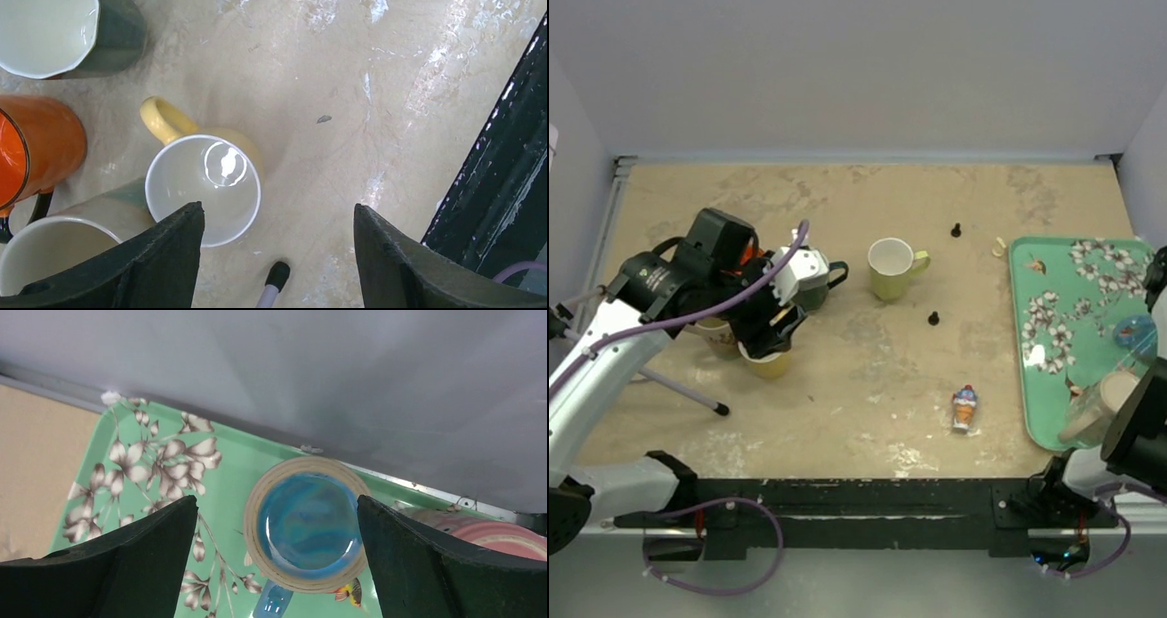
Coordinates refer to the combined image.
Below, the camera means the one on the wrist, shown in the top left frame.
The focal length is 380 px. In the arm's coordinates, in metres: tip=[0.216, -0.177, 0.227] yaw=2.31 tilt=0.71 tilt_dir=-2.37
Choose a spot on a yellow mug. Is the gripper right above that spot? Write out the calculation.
Yellow mug: pixel (201, 190)
Spot straight below the gripper: (294, 145)
Error right in the picture ~ -0.088 m
Error up in the picture ~ -0.044 m
Picture right, in the arm's axes = (cos(yaw), sin(yaw)) = (cos(2.31), sin(2.31)) = (-0.674, 0.739)
Picture up, in the arm's axes = (-sin(yaw), cos(yaw)) = (-0.739, -0.674)
Move = error right * picture right + error up * picture up = -0.088 * (-0.674, 0.739) + (-0.044) * (-0.739, -0.674) = (0.092, -0.035) m
Goal = tip + move = (0.216, -0.177) + (0.092, -0.035) = (0.308, -0.212) m
Distance to move = sqrt(0.092**2 + (-0.035)**2) = 0.098 m
Lined up (within 0.02 m)? 0.098 >= 0.02, so no
